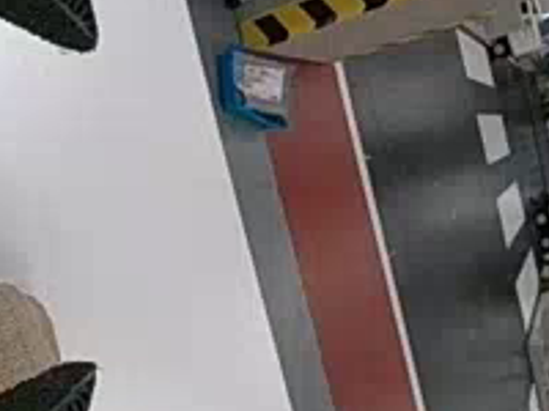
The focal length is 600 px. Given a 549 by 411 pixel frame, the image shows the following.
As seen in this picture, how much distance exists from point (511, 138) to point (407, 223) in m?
5.514

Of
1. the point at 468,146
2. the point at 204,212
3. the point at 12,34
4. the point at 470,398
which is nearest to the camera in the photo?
the point at 12,34

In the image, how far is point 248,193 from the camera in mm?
2083

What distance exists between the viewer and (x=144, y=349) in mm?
343

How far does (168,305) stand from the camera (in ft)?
1.202

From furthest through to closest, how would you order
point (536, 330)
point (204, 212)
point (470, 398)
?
point (536, 330)
point (470, 398)
point (204, 212)

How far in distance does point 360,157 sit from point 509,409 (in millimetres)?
3105

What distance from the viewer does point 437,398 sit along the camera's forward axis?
134.70 inches

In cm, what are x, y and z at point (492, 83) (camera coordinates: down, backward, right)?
(-165.4, -777.1, 295.5)

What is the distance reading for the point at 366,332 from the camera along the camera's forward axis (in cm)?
274.2

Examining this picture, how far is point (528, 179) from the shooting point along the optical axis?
9000 millimetres

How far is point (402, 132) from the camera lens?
12.517 ft

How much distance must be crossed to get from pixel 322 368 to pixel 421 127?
2483 millimetres

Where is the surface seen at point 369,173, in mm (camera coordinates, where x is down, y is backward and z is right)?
(-173, -3220, 524)

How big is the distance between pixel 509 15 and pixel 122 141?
8.583m

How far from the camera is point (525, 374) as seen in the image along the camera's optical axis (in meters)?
5.797

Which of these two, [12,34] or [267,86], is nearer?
[12,34]

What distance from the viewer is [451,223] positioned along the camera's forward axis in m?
4.454

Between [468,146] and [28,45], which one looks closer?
[28,45]

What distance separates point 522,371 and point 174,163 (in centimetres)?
605.6

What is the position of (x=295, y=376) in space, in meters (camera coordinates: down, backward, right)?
(0.612, -2.123, 0.079)

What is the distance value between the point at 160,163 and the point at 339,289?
2.267m

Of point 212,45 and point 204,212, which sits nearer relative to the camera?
point 204,212
